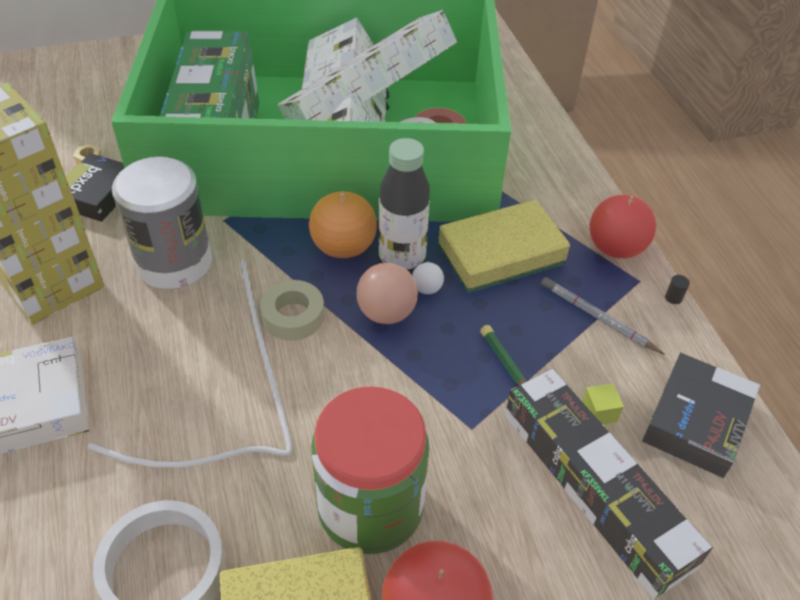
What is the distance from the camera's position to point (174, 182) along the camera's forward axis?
75.6 cm

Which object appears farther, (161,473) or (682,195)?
(682,195)

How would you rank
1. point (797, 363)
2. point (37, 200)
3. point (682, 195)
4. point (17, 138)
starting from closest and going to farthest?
1. point (17, 138)
2. point (37, 200)
3. point (797, 363)
4. point (682, 195)

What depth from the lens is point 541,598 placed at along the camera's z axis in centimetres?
62.7

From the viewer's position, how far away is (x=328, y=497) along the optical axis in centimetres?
59.6

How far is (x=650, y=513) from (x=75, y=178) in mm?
655

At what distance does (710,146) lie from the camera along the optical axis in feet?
8.071

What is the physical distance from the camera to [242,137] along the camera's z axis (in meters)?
0.808

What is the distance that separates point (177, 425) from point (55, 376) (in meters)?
0.111

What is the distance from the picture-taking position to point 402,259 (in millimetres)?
812

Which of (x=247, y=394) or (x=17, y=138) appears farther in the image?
(x=247, y=394)

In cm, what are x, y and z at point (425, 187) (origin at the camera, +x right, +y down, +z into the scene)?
(2.3, -10.2, 76.1)

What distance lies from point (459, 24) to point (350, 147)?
0.276 metres

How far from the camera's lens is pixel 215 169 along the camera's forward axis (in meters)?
0.838

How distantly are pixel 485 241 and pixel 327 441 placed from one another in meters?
0.325

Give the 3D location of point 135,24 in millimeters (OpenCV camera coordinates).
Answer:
(-366, -381, 1161)

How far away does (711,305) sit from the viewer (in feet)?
6.736
